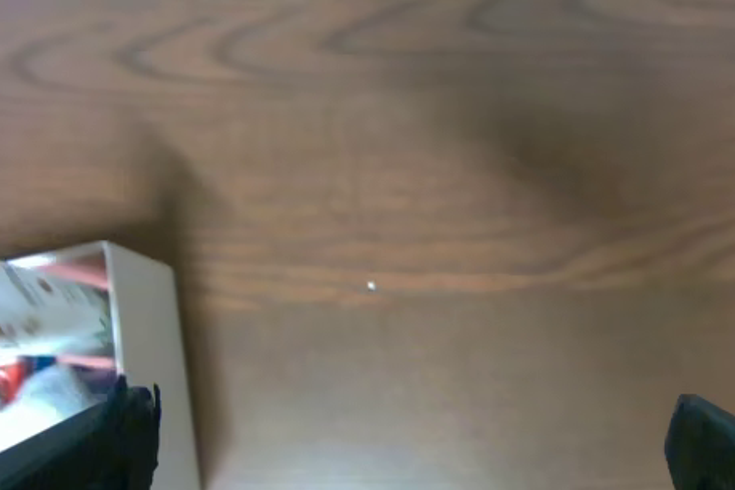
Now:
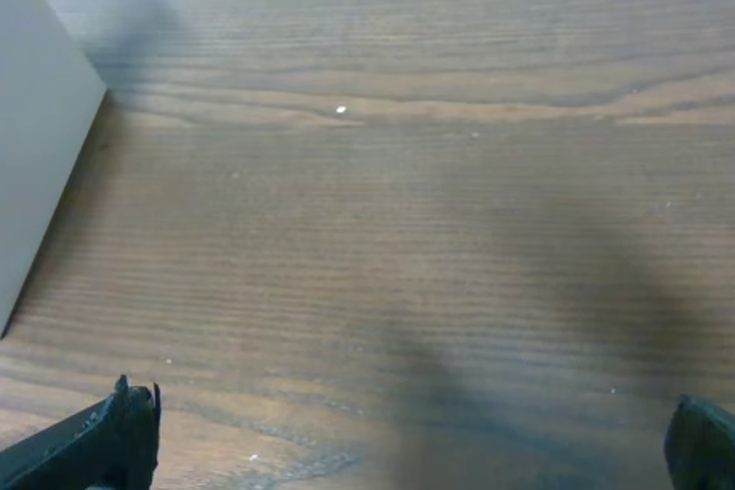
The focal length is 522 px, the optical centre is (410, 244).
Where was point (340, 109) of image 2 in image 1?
[370, 285]
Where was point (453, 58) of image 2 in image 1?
[446, 224]
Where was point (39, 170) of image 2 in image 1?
[174, 383]
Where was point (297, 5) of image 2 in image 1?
[302, 157]
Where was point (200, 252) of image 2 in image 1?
[307, 423]
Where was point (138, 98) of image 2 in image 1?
[201, 278]
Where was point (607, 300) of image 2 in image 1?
[562, 435]
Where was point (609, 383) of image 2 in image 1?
[564, 487]
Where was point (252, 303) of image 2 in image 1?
[354, 458]
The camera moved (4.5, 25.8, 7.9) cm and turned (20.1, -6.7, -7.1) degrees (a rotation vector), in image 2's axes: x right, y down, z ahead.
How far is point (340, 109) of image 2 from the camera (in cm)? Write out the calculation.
Match in image 1: (370, 285)
Lens distortion: small
With the camera's turn undone = (370, 285) rotated by (-20.1, 6.7, 7.1) degrees = (413, 480)
Shift in y = 480 - 109 = 371 px
Pixels from centre = 480 - 244 = 236 px
Depth = (focal length * move down - pixels from centre * move ahead) / shift = (522 * 25.8 - 236 * 7.9) / 371 = (13467.6 - 1864.4) / 371 = 11603.2 / 371 = 31.3 cm
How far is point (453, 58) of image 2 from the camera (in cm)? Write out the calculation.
Match in image 1: (446, 224)
Lens distortion: small
With the camera's turn undone = (446, 224) rotated by (-20.1, 6.7, 7.1) degrees = (503, 423)
Shift in y = 423 - 58 = 365 px
Pixels from centre = 423 - 244 = 179 px
Depth = (focal length * move down - pixels from centre * move ahead) / shift = (522 * 25.8 - 179 * 7.9) / 365 = (13467.6 - 1414.1) / 365 = 12053.5 / 365 = 33.0 cm
